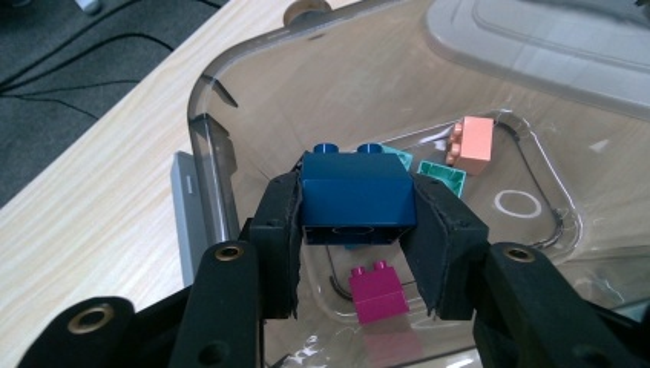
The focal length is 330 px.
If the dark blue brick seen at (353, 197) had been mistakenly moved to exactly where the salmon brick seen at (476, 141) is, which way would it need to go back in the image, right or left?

left

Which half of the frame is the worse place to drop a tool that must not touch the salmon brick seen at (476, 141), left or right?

right

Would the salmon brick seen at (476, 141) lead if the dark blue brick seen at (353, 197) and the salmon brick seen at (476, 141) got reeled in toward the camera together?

no

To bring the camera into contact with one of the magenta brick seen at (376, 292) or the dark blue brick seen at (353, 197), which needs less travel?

the dark blue brick

